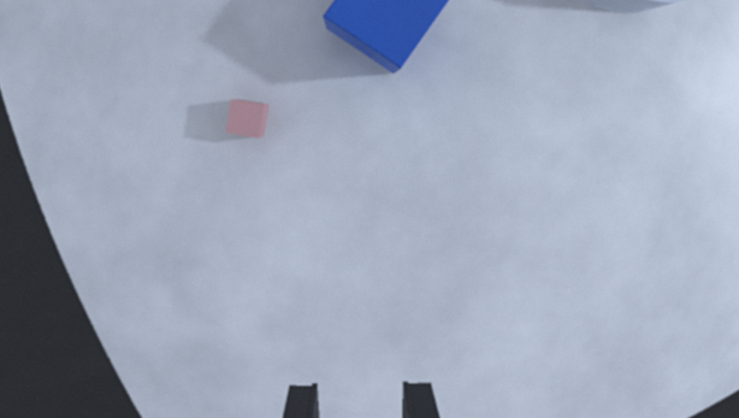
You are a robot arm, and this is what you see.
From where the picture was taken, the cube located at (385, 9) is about 0.25 meters away.
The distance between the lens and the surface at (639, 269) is 0.33 meters.
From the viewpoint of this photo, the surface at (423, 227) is 0.32 meters away.
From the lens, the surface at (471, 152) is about 0.31 meters away.
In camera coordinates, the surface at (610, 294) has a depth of 0.33 meters.
